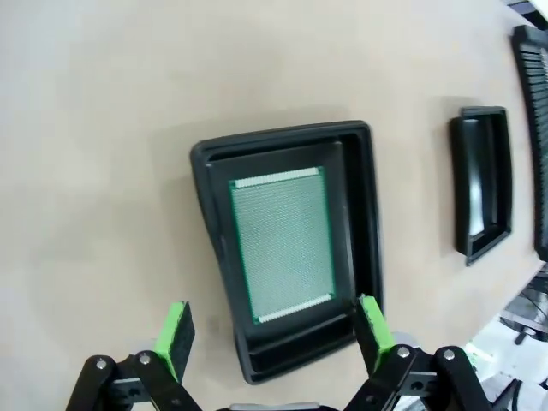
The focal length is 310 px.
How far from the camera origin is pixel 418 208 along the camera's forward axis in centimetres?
30.8

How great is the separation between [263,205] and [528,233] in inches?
22.70

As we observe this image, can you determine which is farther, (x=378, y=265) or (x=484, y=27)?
(x=484, y=27)

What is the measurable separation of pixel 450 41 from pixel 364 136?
0.235 meters

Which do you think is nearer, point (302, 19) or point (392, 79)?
point (302, 19)

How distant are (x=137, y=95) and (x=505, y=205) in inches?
18.66

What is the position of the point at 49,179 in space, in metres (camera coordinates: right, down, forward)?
(-0.154, -0.021, 0.171)

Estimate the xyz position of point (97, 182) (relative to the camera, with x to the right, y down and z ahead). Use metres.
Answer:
(-0.120, -0.018, 0.186)

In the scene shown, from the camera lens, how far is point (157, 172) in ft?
0.664

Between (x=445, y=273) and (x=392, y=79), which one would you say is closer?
(x=392, y=79)

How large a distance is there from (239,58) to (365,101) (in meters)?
0.122

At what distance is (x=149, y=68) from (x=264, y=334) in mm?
228

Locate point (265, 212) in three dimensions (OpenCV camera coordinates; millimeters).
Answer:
(-7, 2, 236)

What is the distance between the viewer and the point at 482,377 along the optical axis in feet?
2.031

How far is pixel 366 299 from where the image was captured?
13.3 cm

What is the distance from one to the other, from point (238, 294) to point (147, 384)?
155 millimetres

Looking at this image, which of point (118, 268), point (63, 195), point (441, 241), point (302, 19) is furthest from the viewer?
point (441, 241)

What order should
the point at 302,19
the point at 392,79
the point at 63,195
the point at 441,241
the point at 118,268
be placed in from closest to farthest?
the point at 63,195
the point at 118,268
the point at 302,19
the point at 392,79
the point at 441,241

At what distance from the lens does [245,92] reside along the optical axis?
219mm

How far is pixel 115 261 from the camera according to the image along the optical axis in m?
0.198

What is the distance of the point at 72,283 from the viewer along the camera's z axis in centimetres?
18.6

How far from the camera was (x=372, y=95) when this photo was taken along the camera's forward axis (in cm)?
26.6

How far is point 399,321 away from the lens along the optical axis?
0.323 meters
